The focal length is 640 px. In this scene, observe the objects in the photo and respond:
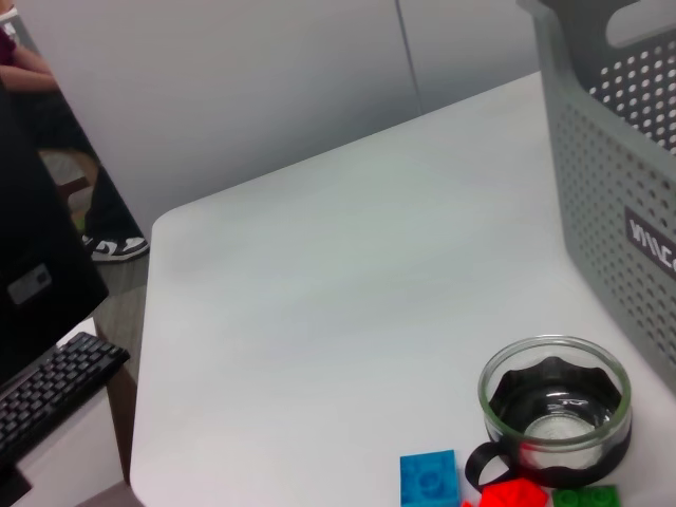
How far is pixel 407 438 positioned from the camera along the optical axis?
394mm

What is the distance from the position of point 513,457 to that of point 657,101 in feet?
0.985

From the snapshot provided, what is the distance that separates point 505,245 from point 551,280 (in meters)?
0.057

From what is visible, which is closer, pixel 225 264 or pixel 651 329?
pixel 651 329

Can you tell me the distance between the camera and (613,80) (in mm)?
463

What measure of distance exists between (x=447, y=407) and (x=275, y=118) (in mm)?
472

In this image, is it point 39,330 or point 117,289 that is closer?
point 39,330

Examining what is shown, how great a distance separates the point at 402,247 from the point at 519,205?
0.348 ft

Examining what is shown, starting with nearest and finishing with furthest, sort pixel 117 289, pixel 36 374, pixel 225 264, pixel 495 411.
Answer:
pixel 495 411, pixel 225 264, pixel 36 374, pixel 117 289

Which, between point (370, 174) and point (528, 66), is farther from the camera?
point (528, 66)

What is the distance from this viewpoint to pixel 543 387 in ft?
1.231

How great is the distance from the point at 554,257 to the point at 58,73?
55.9 cm

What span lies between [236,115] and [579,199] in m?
0.467

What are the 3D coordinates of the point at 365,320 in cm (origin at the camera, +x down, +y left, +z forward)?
(4.9, -1.6, 49.1)

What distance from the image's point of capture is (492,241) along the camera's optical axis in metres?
0.524

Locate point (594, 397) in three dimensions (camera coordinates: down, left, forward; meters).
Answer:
(0.079, -0.140, 0.362)

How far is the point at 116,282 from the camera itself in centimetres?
203.4

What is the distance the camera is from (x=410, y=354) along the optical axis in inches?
17.73

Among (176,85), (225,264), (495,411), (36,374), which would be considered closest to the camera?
(495,411)

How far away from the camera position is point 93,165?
2.238m

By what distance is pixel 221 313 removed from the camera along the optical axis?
55.4 centimetres

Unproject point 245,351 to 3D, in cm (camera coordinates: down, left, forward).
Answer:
(7.4, 7.8, 50.4)

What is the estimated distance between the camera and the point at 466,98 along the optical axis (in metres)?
0.791
